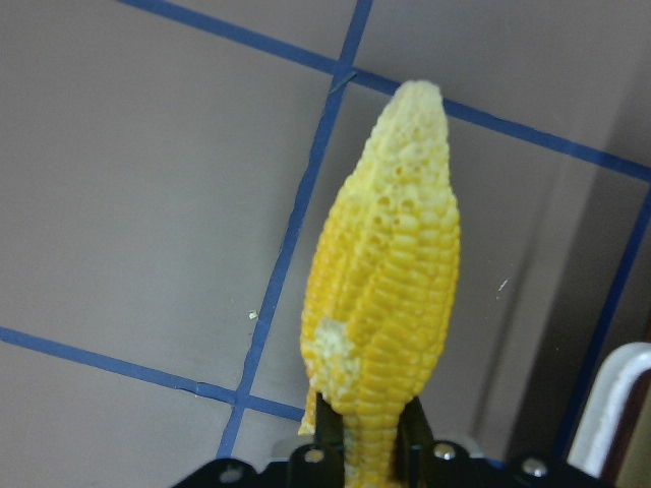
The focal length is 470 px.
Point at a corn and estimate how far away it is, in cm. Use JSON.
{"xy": [385, 264], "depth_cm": 12.5}
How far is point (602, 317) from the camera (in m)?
0.349
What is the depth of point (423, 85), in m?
0.128
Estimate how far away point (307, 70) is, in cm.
31.7
